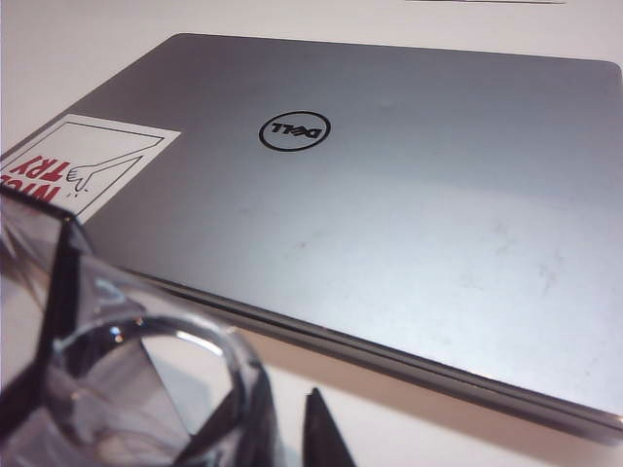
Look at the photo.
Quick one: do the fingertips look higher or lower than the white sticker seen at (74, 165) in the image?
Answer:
The fingertips are lower in the image.
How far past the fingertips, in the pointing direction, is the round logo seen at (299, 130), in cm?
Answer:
17.5 cm or so.
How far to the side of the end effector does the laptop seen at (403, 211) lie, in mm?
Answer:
44 mm to the right, more or less.
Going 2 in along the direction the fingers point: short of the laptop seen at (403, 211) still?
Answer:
yep
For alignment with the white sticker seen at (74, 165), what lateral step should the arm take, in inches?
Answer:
5.0 in to the left or so.
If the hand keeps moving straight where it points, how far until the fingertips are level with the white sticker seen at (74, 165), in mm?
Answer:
162 mm ahead.
